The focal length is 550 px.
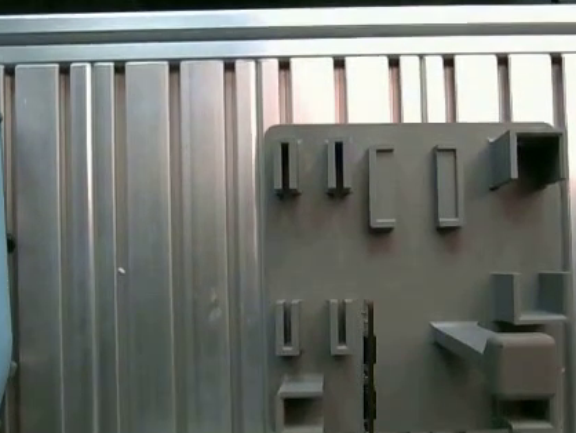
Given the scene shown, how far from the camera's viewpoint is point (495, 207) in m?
0.377

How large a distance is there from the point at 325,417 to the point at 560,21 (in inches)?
13.06

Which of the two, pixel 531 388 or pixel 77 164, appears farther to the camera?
pixel 77 164

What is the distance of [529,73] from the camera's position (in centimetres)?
39.2

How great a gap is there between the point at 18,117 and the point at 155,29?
0.116m

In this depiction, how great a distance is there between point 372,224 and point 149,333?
6.90 inches

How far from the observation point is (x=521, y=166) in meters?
0.379

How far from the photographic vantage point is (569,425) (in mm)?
364

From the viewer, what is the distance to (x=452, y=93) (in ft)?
1.302

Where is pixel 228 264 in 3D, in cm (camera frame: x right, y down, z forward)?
(-4.2, 3.4, 39.1)

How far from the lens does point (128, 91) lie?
40.9cm

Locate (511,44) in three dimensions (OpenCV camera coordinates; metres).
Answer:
(0.163, -0.125, 0.395)

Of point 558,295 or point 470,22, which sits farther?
point 470,22

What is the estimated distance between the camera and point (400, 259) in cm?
37.7

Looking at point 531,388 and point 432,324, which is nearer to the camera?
point 531,388

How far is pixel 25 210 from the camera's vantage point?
1.324 feet

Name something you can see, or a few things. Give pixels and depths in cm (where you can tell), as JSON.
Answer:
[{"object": "ram", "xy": [369, 366]}, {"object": "holder plate", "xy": [418, 283], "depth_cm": 37.5}]

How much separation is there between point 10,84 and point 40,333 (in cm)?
18.0
